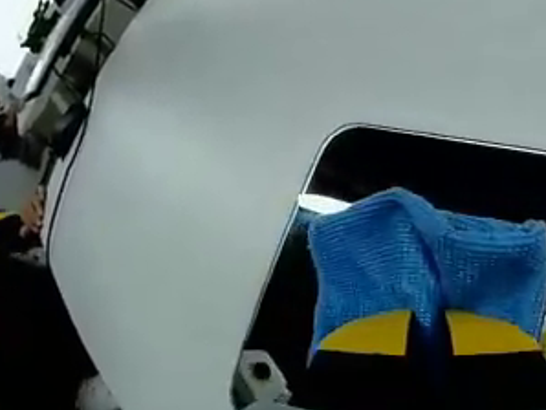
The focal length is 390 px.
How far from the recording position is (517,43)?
139 mm

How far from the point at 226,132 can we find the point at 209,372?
15.2 centimetres

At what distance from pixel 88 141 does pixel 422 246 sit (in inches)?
19.59

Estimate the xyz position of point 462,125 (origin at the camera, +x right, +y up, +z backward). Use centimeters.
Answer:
(8.0, 3.3, -14.6)

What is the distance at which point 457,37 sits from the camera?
163 mm

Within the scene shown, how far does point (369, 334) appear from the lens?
9.7 centimetres

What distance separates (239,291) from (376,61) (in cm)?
14.4

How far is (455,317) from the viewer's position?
9.6 cm

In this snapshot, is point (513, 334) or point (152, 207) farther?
point (152, 207)

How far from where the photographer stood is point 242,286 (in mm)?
202

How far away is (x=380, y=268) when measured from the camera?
0.370 feet

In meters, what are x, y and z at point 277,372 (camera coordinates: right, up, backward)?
(-0.003, -0.075, -0.163)

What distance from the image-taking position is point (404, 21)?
0.19 metres

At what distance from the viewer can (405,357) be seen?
84 millimetres

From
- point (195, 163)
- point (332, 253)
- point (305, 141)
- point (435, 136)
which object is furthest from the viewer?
point (195, 163)

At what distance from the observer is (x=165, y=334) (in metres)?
0.23

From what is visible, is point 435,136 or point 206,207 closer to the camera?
point 435,136

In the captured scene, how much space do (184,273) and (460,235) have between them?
0.18 meters

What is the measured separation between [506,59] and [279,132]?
0.431ft

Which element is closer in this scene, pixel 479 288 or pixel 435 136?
pixel 479 288

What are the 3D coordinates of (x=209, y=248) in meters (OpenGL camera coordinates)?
(-0.039, -0.026, -0.230)

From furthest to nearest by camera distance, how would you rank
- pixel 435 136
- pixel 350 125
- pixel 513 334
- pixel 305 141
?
1. pixel 305 141
2. pixel 350 125
3. pixel 435 136
4. pixel 513 334

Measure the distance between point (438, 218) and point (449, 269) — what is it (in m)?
0.01
